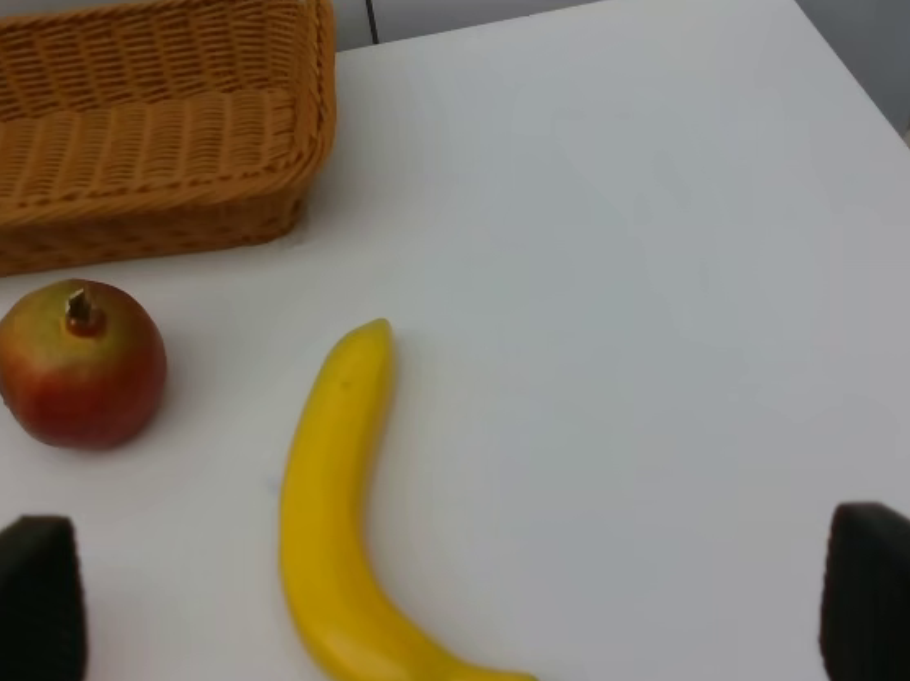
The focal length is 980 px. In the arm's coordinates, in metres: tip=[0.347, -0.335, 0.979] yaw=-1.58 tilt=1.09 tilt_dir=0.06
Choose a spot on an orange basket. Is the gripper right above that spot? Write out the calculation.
Orange basket: at (116, 213)
Going straight down, the gripper lands: below the picture
Gap right in the picture ≈ -0.178 m
Gap up in the picture ≈ 0.289 m
Picture right, in the arm's axes = (cos(yaw), sin(yaw)) = (cos(-1.58), sin(-1.58)) = (-0.009, -1.000)
Picture up, in the arm's axes = (-sin(yaw), cos(yaw)) = (1.000, -0.009)
Move = gap right · picture right + gap up · picture up = -0.178 · (-0.009, -1.000) + 0.289 · (1.000, -0.009) = (0.291, 0.175) m
Goal = tip + move = (0.347, -0.335) + (0.291, 0.175) = (0.638, -0.160) m
Distance to move = √(0.291² + 0.175²) = 0.340 m
Lined up (within 0.02 m)? 0.340 ≥ 0.02, so no
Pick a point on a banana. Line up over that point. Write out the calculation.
Banana: at (335, 518)
Going straight down, the gripper lands: below the picture
Gap right in the picture ≈ -0.067 m
Gap up in the picture ≈ 0.134 m
Picture right, in the arm's axes = (cos(yaw), sin(yaw)) = (cos(-1.58), sin(-1.58)) = (-0.009, -1.000)
Picture up, in the arm's axes = (-sin(yaw), cos(yaw)) = (1.000, -0.009)
Move = gap right · picture right + gap up · picture up = -0.067 · (-0.009, -1.000) + 0.134 · (1.000, -0.009) = (0.135, 0.066) m
Goal = tip + move = (0.347, -0.335) + (0.135, 0.066) = (0.482, -0.269) m
Distance to move = √(0.135² + 0.066²) = 0.150 m
Already lined up (within 0.02 m)? 0.150 ≥ 0.02, so no
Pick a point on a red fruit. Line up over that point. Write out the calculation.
Red fruit: at (79, 368)
Going straight down, the gripper lands: below the picture
Gap right in the picture ≈ -0.172 m
Gap up in the picture ≈ 0.191 m
Picture right, in the arm's axes = (cos(yaw), sin(yaw)) = (cos(-1.58), sin(-1.58)) = (-0.009, -1.000)
Picture up, in the arm's axes = (-sin(yaw), cos(yaw)) = (1.000, -0.009)
Move = gap right · picture right + gap up · picture up = -0.172 · (-0.009, -1.000) + 0.191 · (1.000, -0.009) = (0.193, 0.170) m
Goal = tip + move = (0.347, -0.335) + (0.193, 0.170) = (0.540, -0.165) m
Distance to move = √(0.193² + 0.170²) = 0.257 m
Already lined up (within 0.02 m)? 0.257 ≥ 0.02, so no
